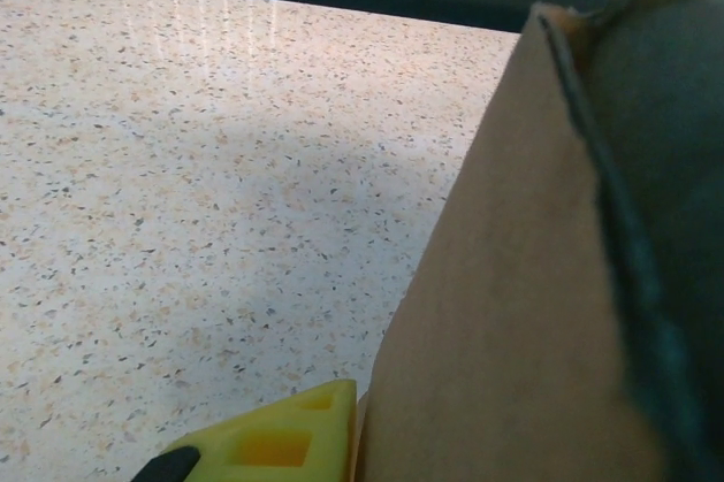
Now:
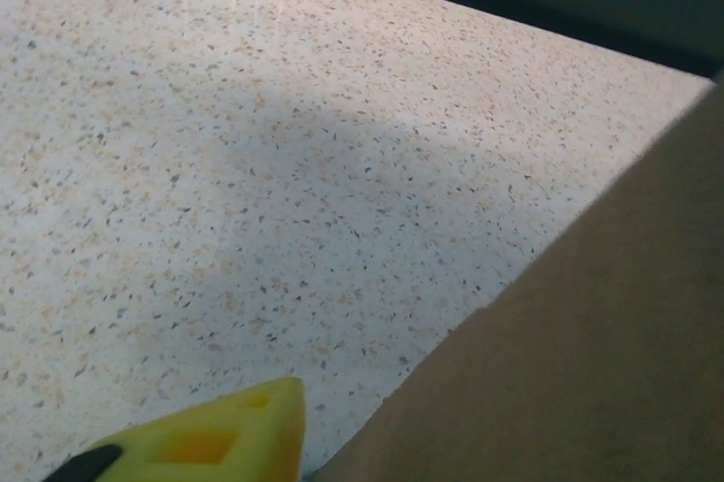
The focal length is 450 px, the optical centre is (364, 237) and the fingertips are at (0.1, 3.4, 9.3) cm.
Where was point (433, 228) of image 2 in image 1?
[403, 241]
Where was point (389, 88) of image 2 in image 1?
[353, 108]
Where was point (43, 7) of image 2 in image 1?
[11, 76]
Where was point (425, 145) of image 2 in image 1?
[392, 160]
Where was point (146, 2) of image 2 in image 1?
[110, 59]
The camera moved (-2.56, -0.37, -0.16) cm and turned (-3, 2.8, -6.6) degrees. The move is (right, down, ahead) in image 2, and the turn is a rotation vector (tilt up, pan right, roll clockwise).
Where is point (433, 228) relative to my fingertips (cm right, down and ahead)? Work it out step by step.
Match in image 1: (403, 241)
Lens distortion: small
Corrected for the turn = (403, 241) rotated by (3, -2.8, 6.6) degrees = (382, 221)
Shift in x = 382 − 433 = -51 px
Pixels from centre = 382 − 364 = 18 px
Depth = (focal length × move right − pixels from centre × move ahead) / shift = (450 × (-2.56) − 18 × (-0.16)) / (-51) = (-1152 − (-2.88)) / (-51) = -1149.12 / (-51) = 22.5 cm
Right of the camera = (x − centre x) × depth / focal length = (433 − 364) × 22.5 / 450 = 3.5 cm
Down from the camera = (y − centre y) × depth / focal length = (228 − 237) × 22.5 / 450 = -0.5 cm
From the fingertips = (right, down, depth) − fingertips = (3.5, -0.5, 22.5) − (0.1, 3.4, 9.3) = (3.4, -3.9, 13.2) cm
Is that point where the fingertips would close? no
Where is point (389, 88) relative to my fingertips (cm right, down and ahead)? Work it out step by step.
Match in image 1: (353, 108)
Lens distortion: small
Corrected for the turn = (353, 108) rotated by (3, -2.8, 6.6) degrees = (347, 80)
Shift in x = 347 − 389 = -42 px
Pixels from centre = 347 − 364 = -17 px
Depth = (focal length × move right − pixels from centre × move ahead) / shift = (450 × (-2.56) − (-17) × (-0.16)) / (-42) = (-1152 − 2.72) / (-42) = -1154.72 / (-42) = 27.5 cm
Right of the camera = (x − centre x) × depth / focal length = (389 − 364) × 27.5 / 450 = 1.5 cm
Down from the camera = (y − centre y) × depth / focal length = (88 − 237) × 27.5 / 450 = -9.1 cm
From the fingertips = (right, down, depth) − fingertips = (1.5, -9.1, 27.5) − (0.1, 3.4, 9.3) = (1.4, -12.5, 18.2) cm
Is that point where the fingertips would close? no
